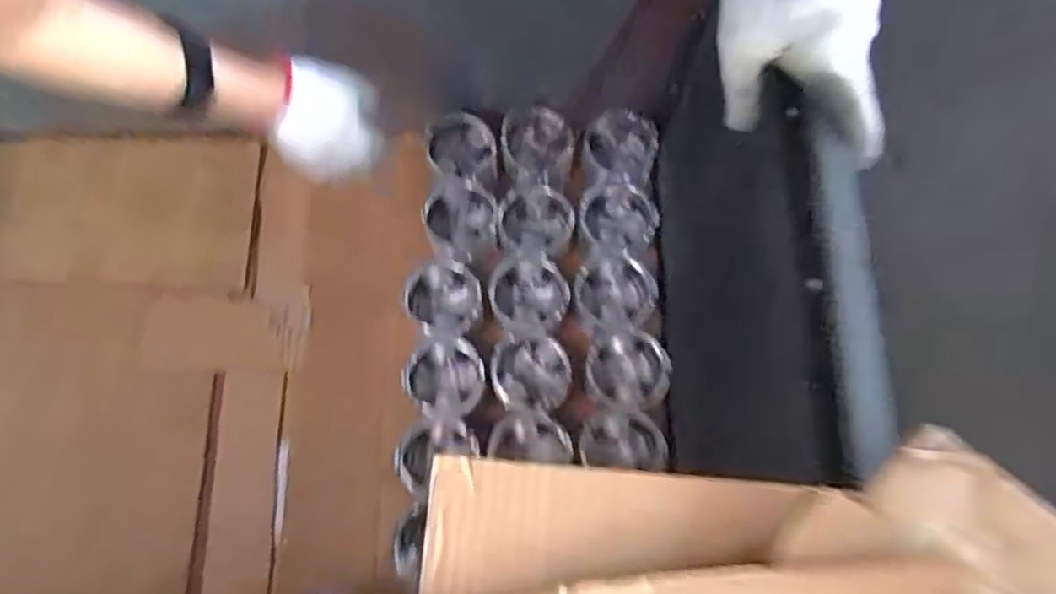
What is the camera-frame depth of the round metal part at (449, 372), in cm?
79.9
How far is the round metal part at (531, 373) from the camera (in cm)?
80.2
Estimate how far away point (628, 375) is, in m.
0.768
